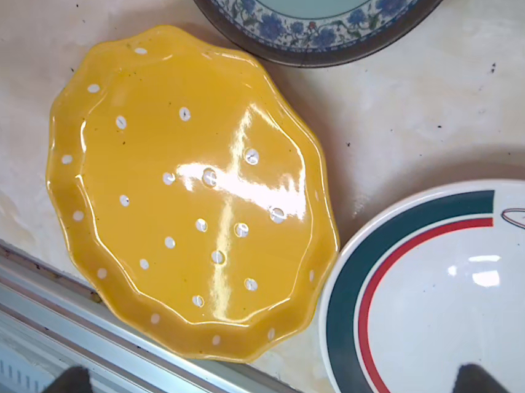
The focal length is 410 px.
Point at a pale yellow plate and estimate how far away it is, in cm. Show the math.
Position in the image: (185, 158)
Edge pixels: (85, 58), (295, 332)
Size in pixels = sqrt((295 - 85)^2 + (332 - 58)^2) = 345 px
Actual size: about 19.3 cm
Depth = focal length * actual size / size in pixels = 410 * 19.3 / 345 = 22.9 cm
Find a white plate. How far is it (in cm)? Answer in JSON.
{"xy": [509, 276], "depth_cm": 20.6}
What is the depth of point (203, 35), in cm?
23.7
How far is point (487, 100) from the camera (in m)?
0.194
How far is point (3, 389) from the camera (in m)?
0.410
